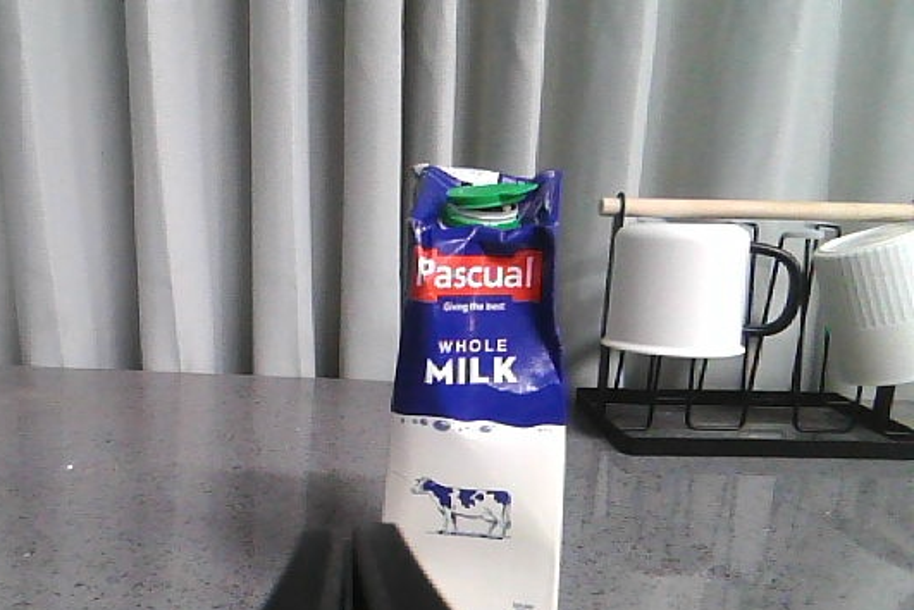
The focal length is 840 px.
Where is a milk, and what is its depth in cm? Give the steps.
Position in the image: (486, 398)
Edge pixels: (393, 413), (564, 422)
Size in the image = sqrt((564 - 393)^2 + (422 - 413)^2) = 171 px
Real size ≈ 6.6 cm
Distance = focal length * real size / size in the image = 840 * 6.6 / 171 = 32.4 cm
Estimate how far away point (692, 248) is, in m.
0.560
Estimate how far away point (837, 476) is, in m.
0.582
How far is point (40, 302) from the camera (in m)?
0.789
